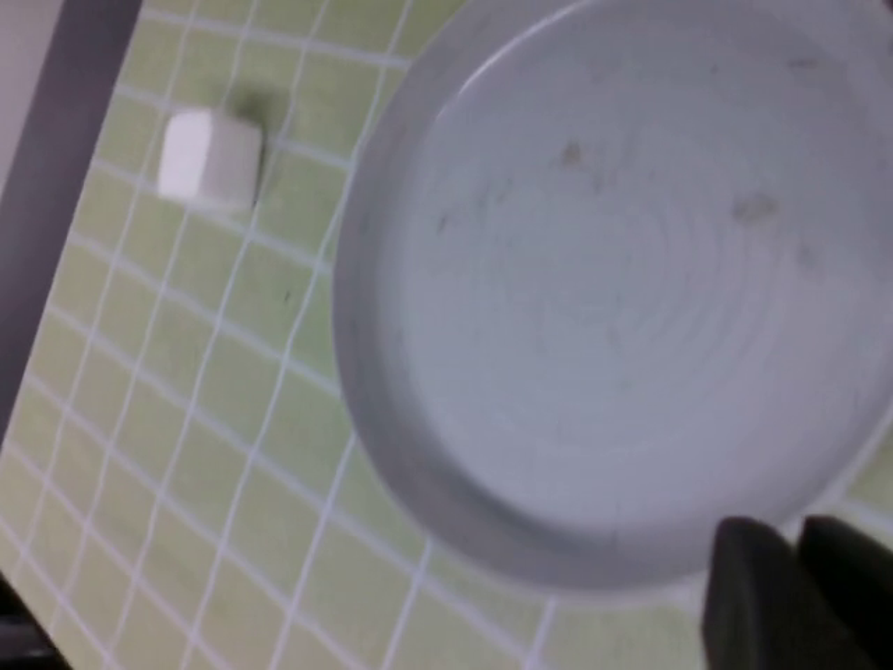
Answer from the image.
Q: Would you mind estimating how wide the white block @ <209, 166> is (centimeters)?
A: ~3.8 centimeters
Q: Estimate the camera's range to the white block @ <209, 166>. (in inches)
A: ~13.2 inches
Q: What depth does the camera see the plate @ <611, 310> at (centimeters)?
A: ~25.2 centimeters
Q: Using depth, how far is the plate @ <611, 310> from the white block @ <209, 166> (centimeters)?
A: ~17.5 centimeters
